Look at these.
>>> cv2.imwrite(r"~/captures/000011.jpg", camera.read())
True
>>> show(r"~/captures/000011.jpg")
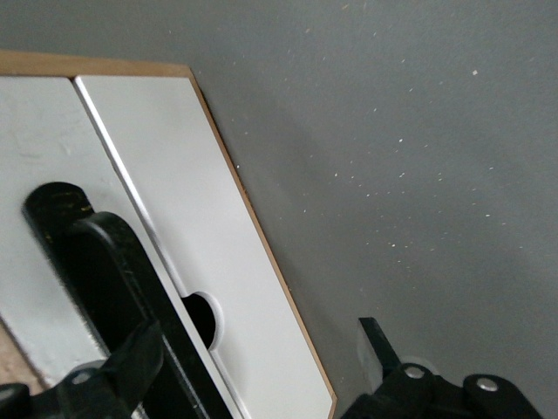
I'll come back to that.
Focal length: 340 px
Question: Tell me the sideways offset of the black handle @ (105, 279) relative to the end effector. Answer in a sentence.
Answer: The left/right gap between the gripper fingers and the black handle @ (105, 279) measures 2.8 inches left.

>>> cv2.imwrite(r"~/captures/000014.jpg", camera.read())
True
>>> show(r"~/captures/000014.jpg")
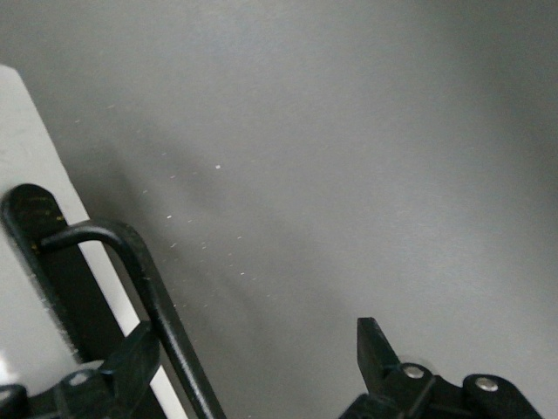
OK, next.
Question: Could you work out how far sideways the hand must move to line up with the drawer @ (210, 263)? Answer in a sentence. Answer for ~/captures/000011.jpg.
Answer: With respect to the gripper tips, the lateral displacement of the drawer @ (210, 263) is 1.5 inches left.

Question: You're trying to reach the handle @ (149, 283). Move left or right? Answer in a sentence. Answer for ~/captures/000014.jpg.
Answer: The lateral correction needed for the handle @ (149, 283) is to the left.

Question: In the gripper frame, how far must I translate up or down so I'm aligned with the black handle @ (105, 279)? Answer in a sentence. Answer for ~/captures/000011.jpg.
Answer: In tool coordinates, the vertical delta from the gripper's pointing axis to the black handle @ (105, 279) is 1.3 inches up.

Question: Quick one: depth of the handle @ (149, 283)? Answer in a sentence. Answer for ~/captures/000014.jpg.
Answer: From where the picture was taken, the handle @ (149, 283) is about 5.2 inches away.

